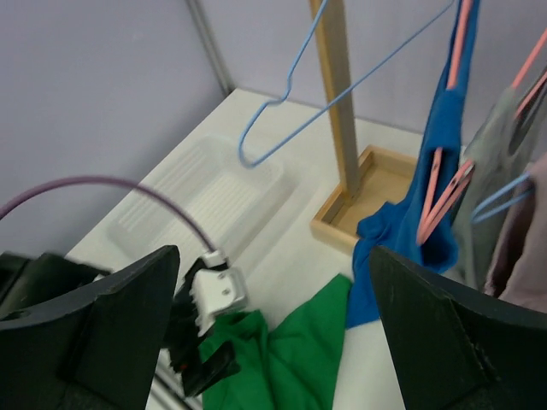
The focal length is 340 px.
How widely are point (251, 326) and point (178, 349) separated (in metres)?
0.19

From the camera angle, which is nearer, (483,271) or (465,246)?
(465,246)

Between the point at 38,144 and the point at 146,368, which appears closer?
the point at 146,368

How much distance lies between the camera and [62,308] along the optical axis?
7.9 centimetres

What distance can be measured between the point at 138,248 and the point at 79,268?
42.0 cm

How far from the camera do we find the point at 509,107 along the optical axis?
0.25 m

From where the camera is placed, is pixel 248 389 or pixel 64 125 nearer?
pixel 248 389

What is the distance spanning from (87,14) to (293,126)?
0.52 metres

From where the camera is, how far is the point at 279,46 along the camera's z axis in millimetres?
830

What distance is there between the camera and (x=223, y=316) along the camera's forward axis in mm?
591

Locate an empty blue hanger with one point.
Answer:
(242, 141)

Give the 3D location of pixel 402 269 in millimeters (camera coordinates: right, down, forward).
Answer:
(42, 20, 111)

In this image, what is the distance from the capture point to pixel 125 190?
0.94 metres

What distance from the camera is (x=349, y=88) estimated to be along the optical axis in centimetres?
48.6

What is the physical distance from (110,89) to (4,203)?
34.5 cm

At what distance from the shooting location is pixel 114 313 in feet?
0.29

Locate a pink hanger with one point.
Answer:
(461,30)

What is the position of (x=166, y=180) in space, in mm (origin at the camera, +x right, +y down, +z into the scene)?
(-252, -64, 761)

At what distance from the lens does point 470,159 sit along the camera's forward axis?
234mm
